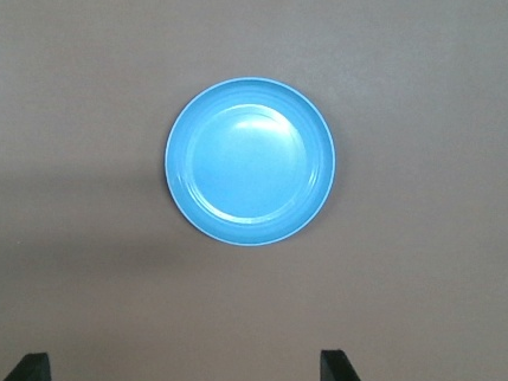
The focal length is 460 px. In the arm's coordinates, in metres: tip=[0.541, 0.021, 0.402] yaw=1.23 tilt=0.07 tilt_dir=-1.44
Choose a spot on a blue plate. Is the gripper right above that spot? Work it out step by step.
Blue plate: at (250, 159)
Going straight down, the gripper lands at: (225, 191)
Error right in the image ≈ 0.029 m
Error up in the image ≈ 0.040 m
Image right, in the arm's axes = (cos(yaw), sin(yaw)) = (cos(1.23), sin(1.23)) = (0.334, 0.942)
Image up, in the arm's axes = (-sin(yaw), cos(yaw)) = (-0.942, 0.334)
Move = error right × image right + error up × image up = 0.029 × (0.334, 0.942) + 0.040 × (-0.942, 0.334) = (-0.028, 0.041) m
Target = tip + move = (0.541, 0.021) + (-0.028, 0.041) = (0.513, 0.062) m
Length of the move = √((-0.028)² + 0.041²) = 0.050 m
Lined up (within 0.02 m)? 0.050 ≥ 0.02, so no
